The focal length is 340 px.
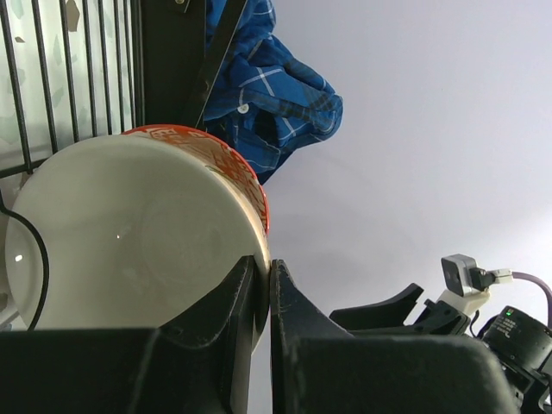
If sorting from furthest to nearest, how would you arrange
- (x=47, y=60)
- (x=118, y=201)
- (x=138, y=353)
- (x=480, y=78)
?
(x=480, y=78)
(x=47, y=60)
(x=118, y=201)
(x=138, y=353)

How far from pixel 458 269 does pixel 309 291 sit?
0.29 m

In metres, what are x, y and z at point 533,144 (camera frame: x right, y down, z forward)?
(0.403, -0.104, 0.531)

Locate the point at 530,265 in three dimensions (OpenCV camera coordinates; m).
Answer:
(0.444, 0.099, 0.592)

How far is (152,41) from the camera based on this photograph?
0.23m

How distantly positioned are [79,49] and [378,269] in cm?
53.4

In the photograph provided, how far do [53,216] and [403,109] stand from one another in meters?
0.50

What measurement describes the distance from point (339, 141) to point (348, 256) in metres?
0.20

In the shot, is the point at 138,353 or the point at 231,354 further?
the point at 231,354

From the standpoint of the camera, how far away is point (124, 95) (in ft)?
0.82

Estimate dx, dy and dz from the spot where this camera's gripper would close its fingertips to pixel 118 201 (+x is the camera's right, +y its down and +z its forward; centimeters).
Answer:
(-6.6, -2.8, 0.4)

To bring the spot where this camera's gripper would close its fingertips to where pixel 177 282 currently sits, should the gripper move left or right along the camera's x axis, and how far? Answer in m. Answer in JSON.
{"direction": "left", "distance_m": 0.046}

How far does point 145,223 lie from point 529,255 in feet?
2.17

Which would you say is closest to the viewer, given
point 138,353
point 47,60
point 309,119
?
point 138,353

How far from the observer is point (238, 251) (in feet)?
0.53

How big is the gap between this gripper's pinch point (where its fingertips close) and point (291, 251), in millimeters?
441

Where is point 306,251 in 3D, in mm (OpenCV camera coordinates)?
(44, 72, 587)

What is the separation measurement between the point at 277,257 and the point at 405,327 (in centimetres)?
27.7

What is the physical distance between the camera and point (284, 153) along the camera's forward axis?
46.4 centimetres

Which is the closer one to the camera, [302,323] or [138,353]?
[138,353]

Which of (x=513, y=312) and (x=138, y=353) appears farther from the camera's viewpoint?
(x=513, y=312)

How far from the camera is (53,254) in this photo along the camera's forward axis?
0.15 meters

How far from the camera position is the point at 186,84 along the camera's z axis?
0.774 ft

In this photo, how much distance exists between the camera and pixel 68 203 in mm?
141

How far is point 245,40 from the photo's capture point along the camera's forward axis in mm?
325

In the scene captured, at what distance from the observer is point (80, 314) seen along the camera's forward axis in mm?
156

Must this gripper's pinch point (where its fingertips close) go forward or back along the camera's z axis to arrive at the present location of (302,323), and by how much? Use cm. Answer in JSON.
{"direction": "back", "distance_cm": 7.0}
